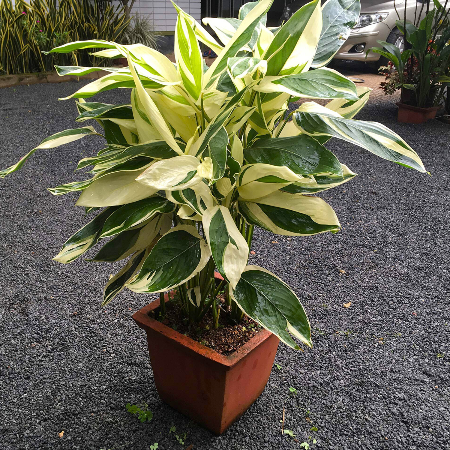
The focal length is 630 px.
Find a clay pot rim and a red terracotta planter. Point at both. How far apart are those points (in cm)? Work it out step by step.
Clay pot rim: at (193, 343), depth ≈ 142.6 cm
Red terracotta planter: at (207, 373), depth ≈ 144.2 cm
Difference in the image plane ≈ 7.6 cm
Depth difference = 144.2 − 142.6 = 1.6 cm
Total distance = √(difference in the image plane² + depth difference²) = √(7.6² + 1.6²) = 7.8 cm
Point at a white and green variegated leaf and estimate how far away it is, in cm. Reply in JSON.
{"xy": [356, 134], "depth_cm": 126.7}
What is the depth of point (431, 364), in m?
1.650
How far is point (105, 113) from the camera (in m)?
1.341
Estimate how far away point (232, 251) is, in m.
1.277
